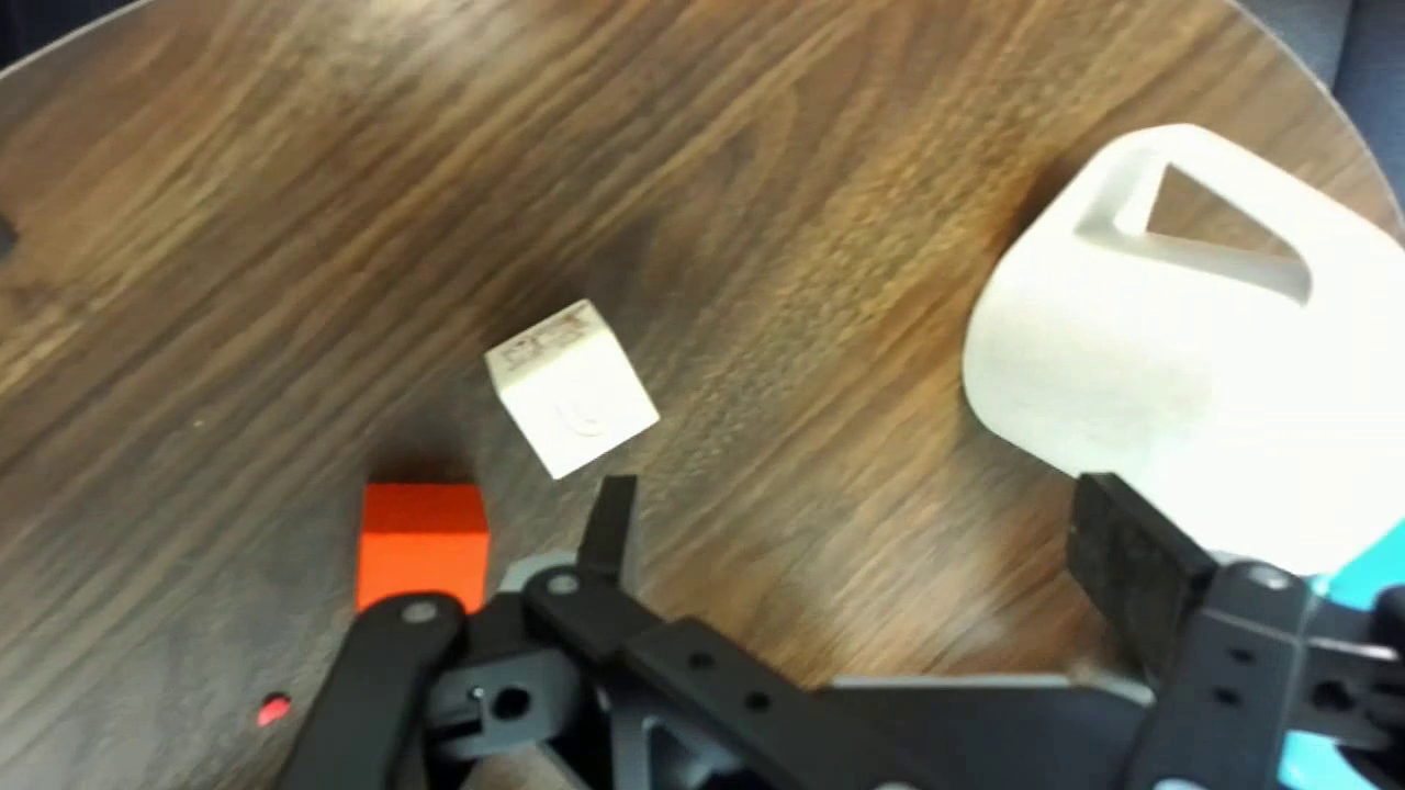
the small pale block @ x=577, y=396, width
(Unit: m)
Answer: 0.031
What's the distance to the red block @ x=423, y=542 from the camera position? (Unit: m)
Answer: 0.195
